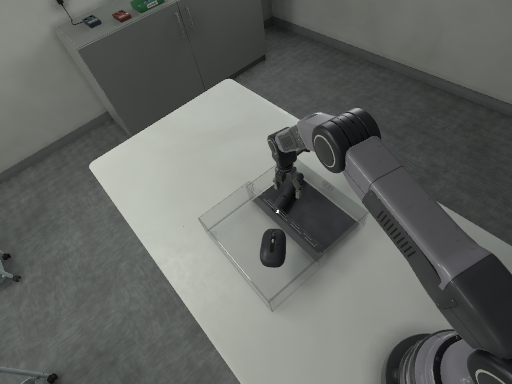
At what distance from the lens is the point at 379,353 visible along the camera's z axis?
2.176 feet

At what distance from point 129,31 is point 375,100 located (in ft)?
6.172

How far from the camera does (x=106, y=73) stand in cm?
207.7

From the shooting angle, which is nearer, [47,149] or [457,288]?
[457,288]

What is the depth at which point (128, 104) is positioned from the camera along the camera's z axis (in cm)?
230.4

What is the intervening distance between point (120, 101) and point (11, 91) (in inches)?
30.61

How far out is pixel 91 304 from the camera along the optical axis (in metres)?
1.763

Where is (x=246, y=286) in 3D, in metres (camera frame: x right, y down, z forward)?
(-0.025, 0.247, 0.793)

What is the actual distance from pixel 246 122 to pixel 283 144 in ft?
1.764

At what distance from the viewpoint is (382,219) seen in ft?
1.373

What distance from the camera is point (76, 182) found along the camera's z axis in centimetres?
237.5

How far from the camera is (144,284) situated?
1.789 meters

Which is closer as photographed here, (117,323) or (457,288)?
(457,288)

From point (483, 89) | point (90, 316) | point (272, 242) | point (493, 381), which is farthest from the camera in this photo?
point (483, 89)

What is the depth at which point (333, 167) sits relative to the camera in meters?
0.467

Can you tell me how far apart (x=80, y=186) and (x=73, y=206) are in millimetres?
187

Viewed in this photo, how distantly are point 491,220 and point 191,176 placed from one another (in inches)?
67.14

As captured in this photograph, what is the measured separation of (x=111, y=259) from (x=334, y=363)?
1.663 metres

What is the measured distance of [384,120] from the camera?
7.517 ft

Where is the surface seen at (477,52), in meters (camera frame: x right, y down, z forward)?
(1.509, -0.950, 2.066)

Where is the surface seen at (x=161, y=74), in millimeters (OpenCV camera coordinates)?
(-730, -908, 2343)

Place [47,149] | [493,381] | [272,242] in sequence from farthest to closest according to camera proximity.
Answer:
[47,149], [272,242], [493,381]

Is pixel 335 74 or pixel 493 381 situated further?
pixel 335 74
